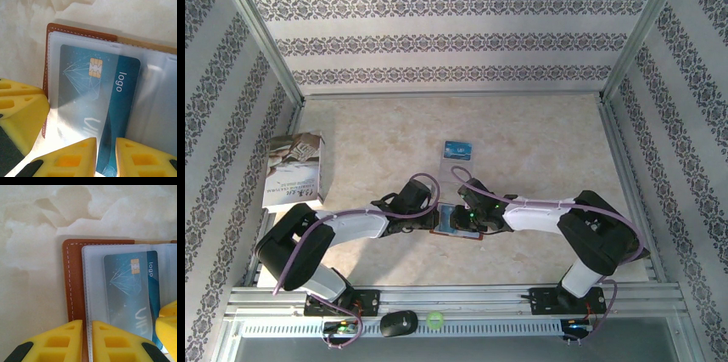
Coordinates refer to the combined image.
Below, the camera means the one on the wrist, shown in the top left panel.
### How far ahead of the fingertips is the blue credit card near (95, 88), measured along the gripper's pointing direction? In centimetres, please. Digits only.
1.3

